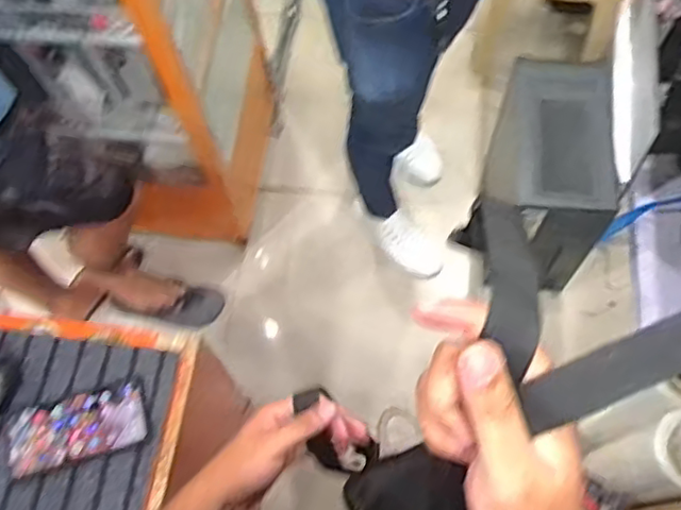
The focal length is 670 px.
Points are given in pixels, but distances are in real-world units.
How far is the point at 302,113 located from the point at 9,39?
1.052m

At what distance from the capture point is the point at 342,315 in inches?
68.99

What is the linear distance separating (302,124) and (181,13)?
0.912 metres

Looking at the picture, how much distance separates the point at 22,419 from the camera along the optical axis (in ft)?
2.742

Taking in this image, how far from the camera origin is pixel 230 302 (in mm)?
1773

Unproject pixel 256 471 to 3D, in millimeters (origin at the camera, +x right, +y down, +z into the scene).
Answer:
(-71, 186, 575)

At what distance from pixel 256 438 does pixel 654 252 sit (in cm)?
141.1

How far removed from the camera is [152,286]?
179.7cm

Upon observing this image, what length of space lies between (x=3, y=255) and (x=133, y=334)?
0.766 meters

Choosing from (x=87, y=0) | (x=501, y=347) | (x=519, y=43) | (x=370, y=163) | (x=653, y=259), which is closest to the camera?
(x=501, y=347)

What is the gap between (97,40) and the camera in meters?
1.061

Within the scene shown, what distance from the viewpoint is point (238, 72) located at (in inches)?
60.75

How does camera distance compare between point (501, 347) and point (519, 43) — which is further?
point (519, 43)

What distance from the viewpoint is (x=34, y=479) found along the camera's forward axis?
810 mm

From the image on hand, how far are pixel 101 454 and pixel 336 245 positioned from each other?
38.89 inches

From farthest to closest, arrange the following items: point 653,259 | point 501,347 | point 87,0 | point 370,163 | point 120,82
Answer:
point 653,259, point 370,163, point 120,82, point 87,0, point 501,347

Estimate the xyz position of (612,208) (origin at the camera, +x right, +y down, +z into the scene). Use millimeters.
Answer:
(556, -95, 1353)

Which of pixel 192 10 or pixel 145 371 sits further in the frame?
pixel 192 10

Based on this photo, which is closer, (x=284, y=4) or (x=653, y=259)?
(x=653, y=259)

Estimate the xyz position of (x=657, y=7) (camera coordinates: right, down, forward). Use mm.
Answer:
(771, -602, 1609)

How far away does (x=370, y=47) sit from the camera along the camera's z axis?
1057 mm

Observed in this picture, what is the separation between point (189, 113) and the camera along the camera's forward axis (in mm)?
1248
